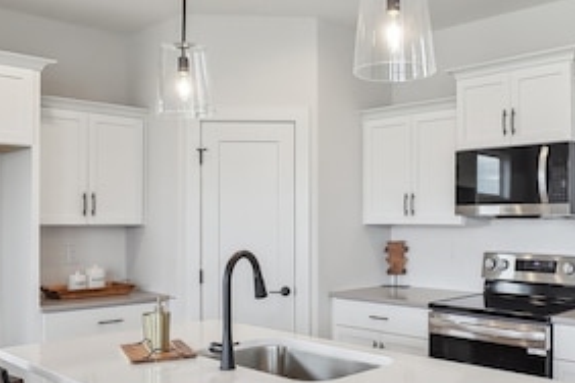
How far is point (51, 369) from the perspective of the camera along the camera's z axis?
2.36m

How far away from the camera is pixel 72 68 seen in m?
4.95

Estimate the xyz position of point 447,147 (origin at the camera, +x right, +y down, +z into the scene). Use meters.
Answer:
(0.99, -0.27, 4.15)

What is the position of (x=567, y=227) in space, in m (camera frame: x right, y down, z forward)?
(1.63, 0.20, 3.77)

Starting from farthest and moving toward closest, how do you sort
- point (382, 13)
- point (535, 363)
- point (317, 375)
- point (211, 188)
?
point (211, 188) > point (535, 363) > point (317, 375) > point (382, 13)

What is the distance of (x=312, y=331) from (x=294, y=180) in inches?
38.6

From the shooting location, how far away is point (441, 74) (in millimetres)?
4601

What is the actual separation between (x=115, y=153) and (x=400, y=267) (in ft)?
6.67

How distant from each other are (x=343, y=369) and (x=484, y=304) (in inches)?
58.8

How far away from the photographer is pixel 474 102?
3858mm

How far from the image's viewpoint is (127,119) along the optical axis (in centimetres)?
480

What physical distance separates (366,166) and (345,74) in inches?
24.7

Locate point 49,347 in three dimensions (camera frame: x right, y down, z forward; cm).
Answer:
(-87, 59, 273)

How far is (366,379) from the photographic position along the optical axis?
204 cm

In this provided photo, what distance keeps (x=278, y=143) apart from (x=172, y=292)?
1.18 meters

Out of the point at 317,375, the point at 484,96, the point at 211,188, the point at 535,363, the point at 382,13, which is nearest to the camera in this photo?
the point at 382,13

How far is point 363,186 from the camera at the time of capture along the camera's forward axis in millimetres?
4696

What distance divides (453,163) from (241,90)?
1.45 meters

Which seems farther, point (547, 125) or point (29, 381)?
point (29, 381)

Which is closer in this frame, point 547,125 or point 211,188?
point 547,125

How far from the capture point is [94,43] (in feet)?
16.6

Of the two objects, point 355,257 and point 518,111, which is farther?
point 355,257

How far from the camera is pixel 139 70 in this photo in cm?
505
